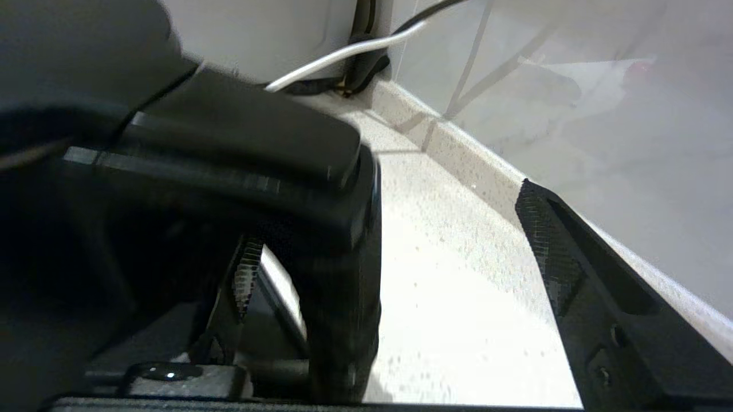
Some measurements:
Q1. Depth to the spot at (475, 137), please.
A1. 41.2 centimetres

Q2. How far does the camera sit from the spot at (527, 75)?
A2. 35.4 centimetres

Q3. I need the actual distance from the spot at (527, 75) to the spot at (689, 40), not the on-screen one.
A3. 12.2 centimetres

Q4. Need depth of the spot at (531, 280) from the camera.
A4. 31.2 centimetres

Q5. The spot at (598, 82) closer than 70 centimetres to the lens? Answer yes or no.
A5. yes

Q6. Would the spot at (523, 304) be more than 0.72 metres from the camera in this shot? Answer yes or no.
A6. no

